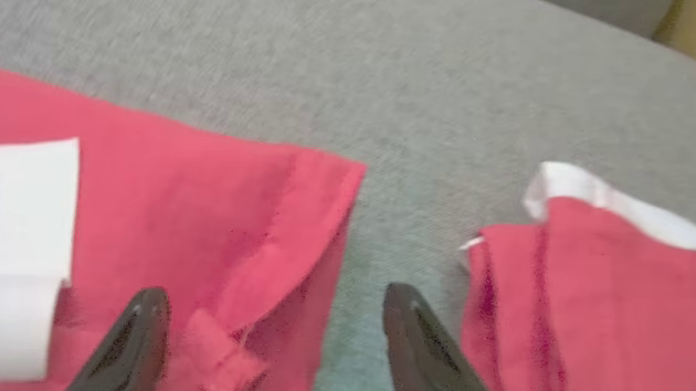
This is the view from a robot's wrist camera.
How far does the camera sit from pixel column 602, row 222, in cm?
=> 14.1
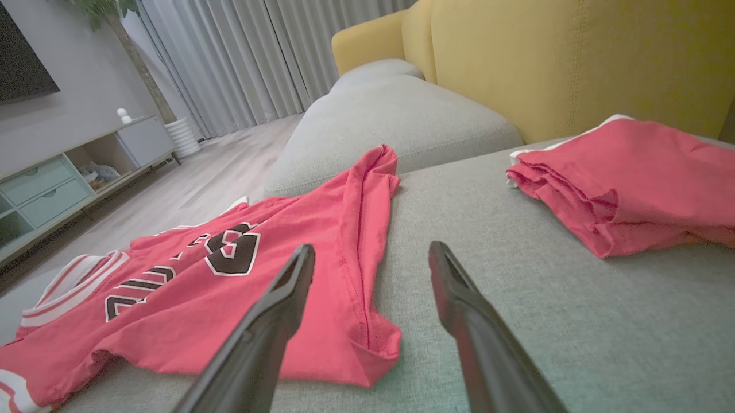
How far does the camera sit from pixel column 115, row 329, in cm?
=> 21.8
